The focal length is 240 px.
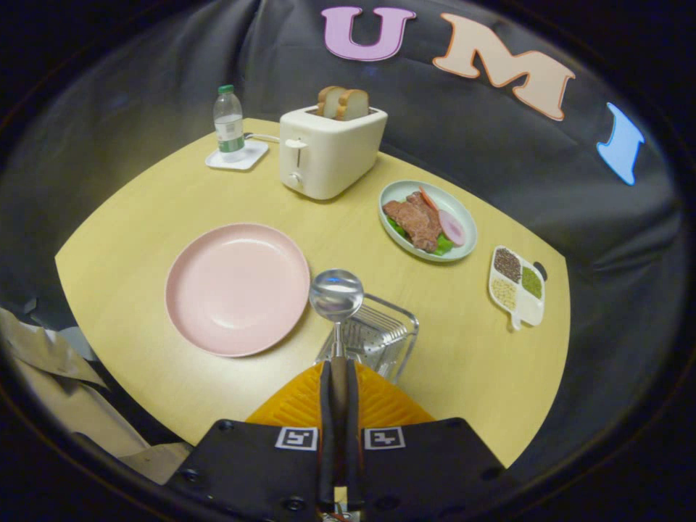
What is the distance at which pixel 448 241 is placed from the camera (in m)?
0.389

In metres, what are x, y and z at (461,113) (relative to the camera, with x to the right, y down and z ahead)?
(0.292, -0.438, 0.440)

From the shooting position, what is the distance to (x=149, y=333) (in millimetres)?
244

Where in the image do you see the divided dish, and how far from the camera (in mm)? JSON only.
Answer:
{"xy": [517, 286], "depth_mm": 363}

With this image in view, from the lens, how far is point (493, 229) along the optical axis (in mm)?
471

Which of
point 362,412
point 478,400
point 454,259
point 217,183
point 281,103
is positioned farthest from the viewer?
point 281,103

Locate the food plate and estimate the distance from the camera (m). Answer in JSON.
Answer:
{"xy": [428, 220], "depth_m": 0.382}

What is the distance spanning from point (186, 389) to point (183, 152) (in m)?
0.669

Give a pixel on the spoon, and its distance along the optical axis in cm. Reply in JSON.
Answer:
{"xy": [336, 297], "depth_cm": 19.5}

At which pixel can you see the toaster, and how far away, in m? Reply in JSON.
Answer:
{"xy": [329, 151], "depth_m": 0.325}

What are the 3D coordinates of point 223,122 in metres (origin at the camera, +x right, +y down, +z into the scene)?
(-0.255, -0.335, 0.362)

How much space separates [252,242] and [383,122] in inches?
13.93

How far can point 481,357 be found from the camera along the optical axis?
299mm

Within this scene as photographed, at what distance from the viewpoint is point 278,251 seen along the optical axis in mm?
344

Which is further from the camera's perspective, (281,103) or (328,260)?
(281,103)

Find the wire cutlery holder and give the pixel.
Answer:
[381,337]

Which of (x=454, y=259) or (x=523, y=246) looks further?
(x=523, y=246)

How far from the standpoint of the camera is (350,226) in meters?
0.405

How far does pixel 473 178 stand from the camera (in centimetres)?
57.4

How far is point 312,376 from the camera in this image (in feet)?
0.386

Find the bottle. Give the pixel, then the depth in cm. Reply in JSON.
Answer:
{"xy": [228, 123], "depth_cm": 36.7}

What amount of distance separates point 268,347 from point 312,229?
0.750 feet

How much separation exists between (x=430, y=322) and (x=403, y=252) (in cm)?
13.9
